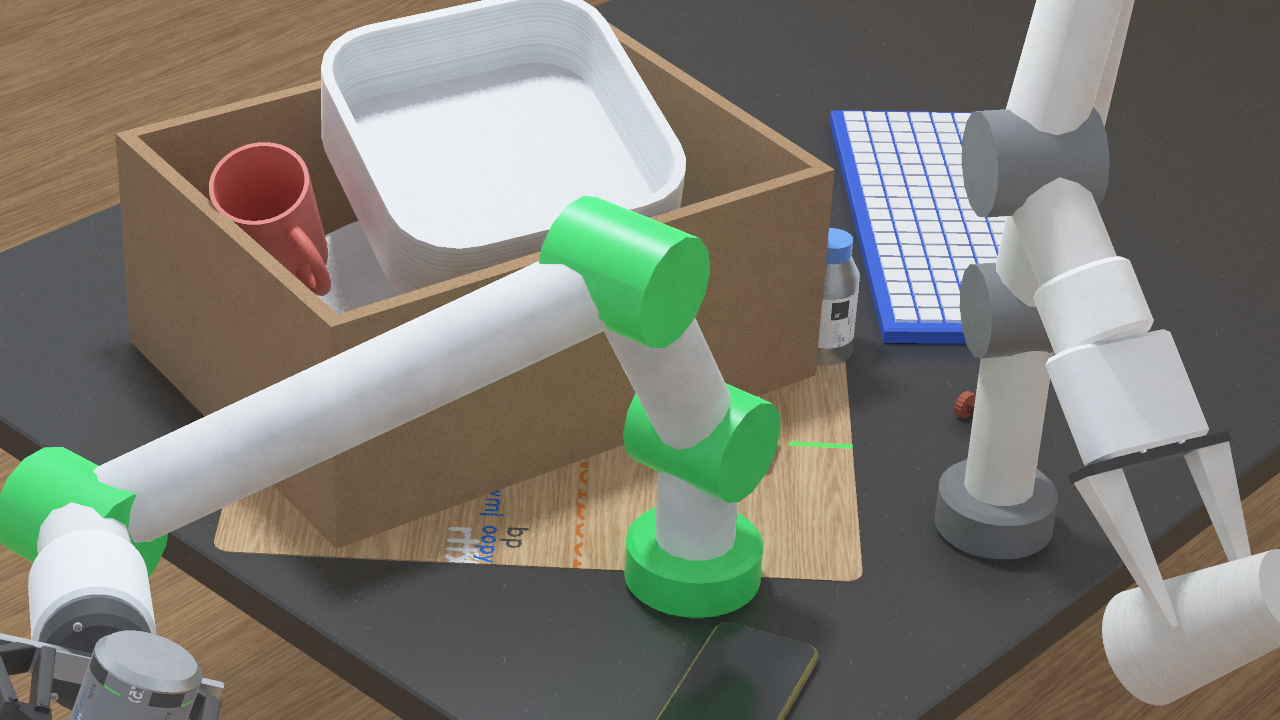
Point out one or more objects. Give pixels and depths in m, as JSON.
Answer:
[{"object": "mug", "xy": [267, 195], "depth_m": 1.827}, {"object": "bin", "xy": [488, 132], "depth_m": 1.892}]

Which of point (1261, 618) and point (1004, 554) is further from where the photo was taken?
point (1004, 554)

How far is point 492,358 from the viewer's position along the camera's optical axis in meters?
1.49

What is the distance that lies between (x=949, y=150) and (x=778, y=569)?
23.32 inches

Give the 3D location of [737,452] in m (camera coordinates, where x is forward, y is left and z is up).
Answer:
(1.623, -0.060, -0.057)

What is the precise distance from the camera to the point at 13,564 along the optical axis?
2787 mm

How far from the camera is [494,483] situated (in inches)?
70.35

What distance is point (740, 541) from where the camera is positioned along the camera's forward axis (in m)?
1.70

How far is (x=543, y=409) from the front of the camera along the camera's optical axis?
5.845ft

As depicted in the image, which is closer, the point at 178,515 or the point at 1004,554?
the point at 178,515

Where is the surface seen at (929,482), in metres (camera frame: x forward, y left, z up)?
(1.824, -0.199, -0.084)

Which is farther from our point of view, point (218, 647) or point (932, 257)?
point (218, 647)

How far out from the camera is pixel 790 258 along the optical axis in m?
1.86

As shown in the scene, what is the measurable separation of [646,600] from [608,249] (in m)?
0.30

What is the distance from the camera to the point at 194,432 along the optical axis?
1.50 m

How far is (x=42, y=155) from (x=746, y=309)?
1922 millimetres

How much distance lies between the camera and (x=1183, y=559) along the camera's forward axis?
113.57 inches

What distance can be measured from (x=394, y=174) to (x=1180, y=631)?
27.21 inches
